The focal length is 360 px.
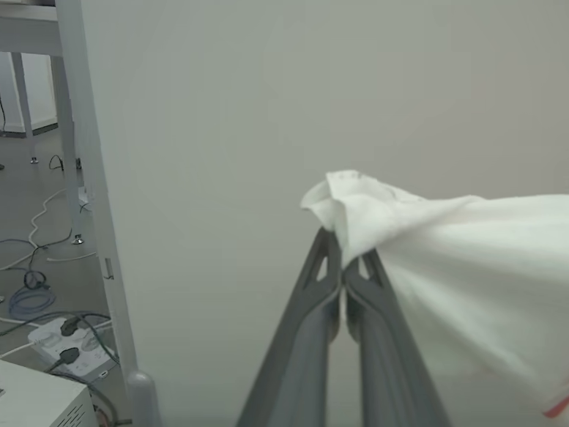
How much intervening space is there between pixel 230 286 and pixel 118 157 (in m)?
0.205

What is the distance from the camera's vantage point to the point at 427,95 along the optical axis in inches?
13.39

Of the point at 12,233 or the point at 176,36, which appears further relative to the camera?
the point at 12,233

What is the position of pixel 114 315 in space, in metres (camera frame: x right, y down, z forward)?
(-0.241, 0.146, 0.542)

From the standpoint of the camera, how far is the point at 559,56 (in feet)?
0.996

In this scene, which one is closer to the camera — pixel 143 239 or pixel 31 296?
pixel 143 239

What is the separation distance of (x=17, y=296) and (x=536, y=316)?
133.7 cm

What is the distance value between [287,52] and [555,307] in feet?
1.049

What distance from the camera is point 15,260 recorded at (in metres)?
1.277

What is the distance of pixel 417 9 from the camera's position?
1.017 ft

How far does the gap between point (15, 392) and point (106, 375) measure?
0.256m

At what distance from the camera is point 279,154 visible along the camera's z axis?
39.5 cm

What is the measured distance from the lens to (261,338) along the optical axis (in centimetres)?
51.2

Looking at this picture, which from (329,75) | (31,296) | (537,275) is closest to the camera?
(537,275)

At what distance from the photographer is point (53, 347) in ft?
2.975

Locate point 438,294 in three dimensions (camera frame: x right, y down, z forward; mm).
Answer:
(46, 24, 102)

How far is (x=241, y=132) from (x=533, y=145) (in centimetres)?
31.0

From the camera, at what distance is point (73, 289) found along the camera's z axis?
116.2 cm

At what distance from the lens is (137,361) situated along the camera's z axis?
57.3cm

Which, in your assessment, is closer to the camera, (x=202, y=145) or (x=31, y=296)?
(x=202, y=145)

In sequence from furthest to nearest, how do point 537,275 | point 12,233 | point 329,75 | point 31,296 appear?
point 12,233, point 31,296, point 329,75, point 537,275

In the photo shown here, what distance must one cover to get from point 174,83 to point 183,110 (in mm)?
28

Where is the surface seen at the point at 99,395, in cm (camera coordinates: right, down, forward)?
(-40.8, 40.5, 83.6)
